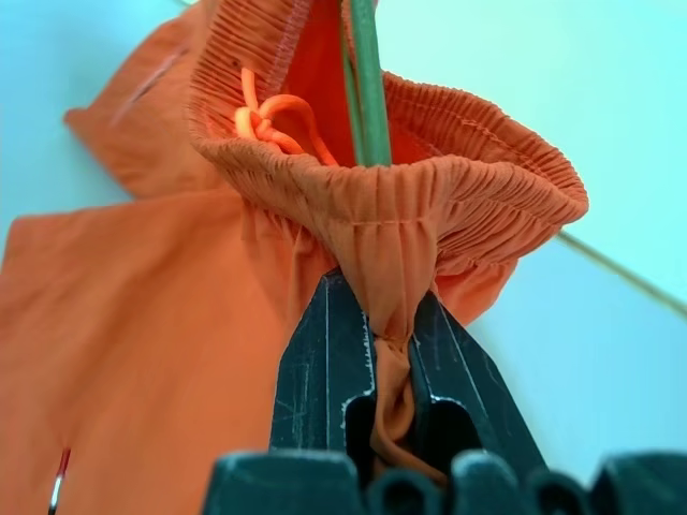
Distance of pixel column 177, row 294 from the lens? (in mm) Reply in plain English.
Answer:
Pixel column 177, row 294 appears at a camera distance of 227 millimetres.
What distance is pixel column 429, row 247 from the camera at? (in mm) Reply in plain English.
Answer:
The distance from the camera to pixel column 429, row 247 is 69 millimetres.
Taking pixel column 60, row 476 as the closer one, how much farther is pixel column 150, row 217? (in mm) Reply in plain English.
Answer:
Measured from the camera, pixel column 150, row 217 sits behind pixel column 60, row 476 by 52 millimetres.
Which is farther from the spot the photo was taken from, pixel column 483, row 180 or pixel column 155, row 451? Reply in plain English.
Answer:
Of pixel column 483, row 180 and pixel column 155, row 451, the one with the larger depth is pixel column 155, row 451.
Please tell me the depth of pixel column 92, row 296 as seen from the camera. (in mm) Reply in plain English.
Answer:
In this image, the depth of pixel column 92, row 296 is roughly 220 millimetres.
Tell me the distance between pixel column 177, row 294 and pixel column 483, row 180. (in mm) Reply in plain English.
Answer:
Pixel column 177, row 294 and pixel column 483, row 180 are 191 millimetres apart.
Q: distance between pixel column 155, row 451 and pixel column 92, row 296? (in mm) Reply in plain English.
Answer:
Pixel column 155, row 451 and pixel column 92, row 296 sit about 86 millimetres from each other.
What's the as-the-crow-flies distance from pixel column 150, row 217 to pixel column 60, row 476? (in mm) Reply in plain English.
Answer:
The distance from pixel column 150, row 217 to pixel column 60, row 476 is 132 millimetres.
